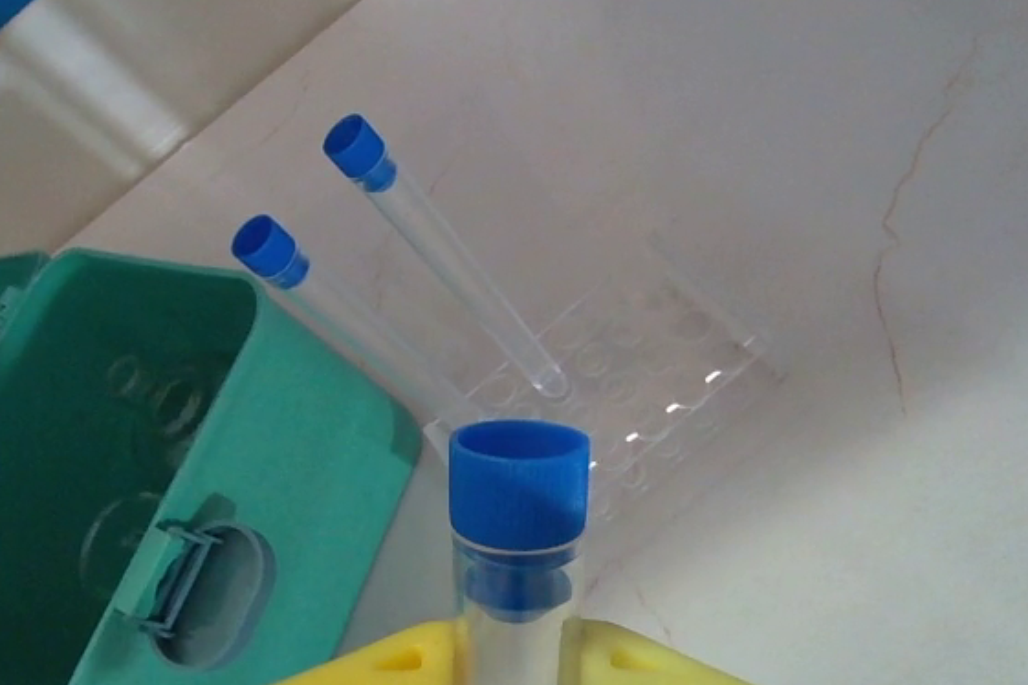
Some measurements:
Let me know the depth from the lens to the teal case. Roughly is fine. roughly 29 centimeters
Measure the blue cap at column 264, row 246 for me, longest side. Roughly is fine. roughly 2 centimeters
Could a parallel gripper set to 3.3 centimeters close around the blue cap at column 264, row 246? yes
